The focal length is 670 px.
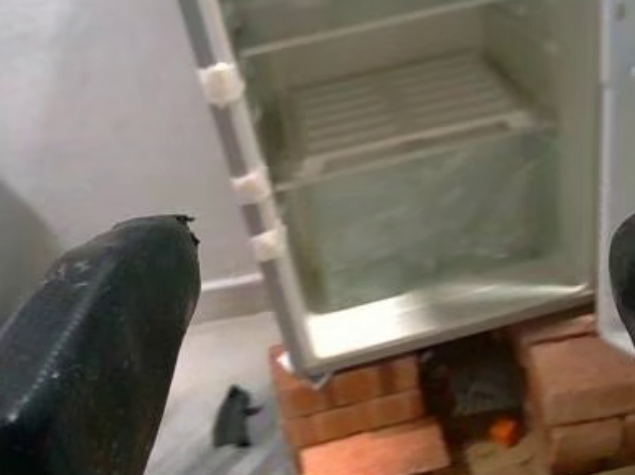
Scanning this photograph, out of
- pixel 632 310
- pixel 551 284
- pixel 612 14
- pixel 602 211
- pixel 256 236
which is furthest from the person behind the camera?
pixel 551 284

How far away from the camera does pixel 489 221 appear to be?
920 millimetres

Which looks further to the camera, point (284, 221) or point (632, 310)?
point (284, 221)

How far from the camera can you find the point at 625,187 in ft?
2.122

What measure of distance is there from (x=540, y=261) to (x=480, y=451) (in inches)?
11.67

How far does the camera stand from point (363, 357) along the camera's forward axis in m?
0.901

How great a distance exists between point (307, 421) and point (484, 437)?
0.270 metres

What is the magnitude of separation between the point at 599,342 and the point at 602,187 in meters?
0.306

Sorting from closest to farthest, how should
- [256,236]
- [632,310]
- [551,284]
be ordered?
[632,310], [256,236], [551,284]

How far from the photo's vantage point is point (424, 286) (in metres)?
0.957

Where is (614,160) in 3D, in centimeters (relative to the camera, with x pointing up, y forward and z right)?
(7.4, 63.1, 29.0)

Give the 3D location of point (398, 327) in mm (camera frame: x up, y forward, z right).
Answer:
(-121, 908, 110)

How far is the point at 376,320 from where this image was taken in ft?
3.041

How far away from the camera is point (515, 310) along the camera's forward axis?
890mm

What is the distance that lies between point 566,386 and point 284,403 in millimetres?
379

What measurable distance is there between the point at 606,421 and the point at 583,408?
0.137 feet

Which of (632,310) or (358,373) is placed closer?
(632,310)

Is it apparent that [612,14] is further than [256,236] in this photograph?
No

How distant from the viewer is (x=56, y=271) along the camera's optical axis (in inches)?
3.15

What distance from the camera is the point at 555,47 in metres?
0.796

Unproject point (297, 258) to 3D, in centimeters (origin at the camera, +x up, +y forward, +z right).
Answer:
(-2.7, 90.5, -2.5)

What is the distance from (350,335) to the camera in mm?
916

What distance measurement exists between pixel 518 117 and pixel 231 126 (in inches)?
14.57
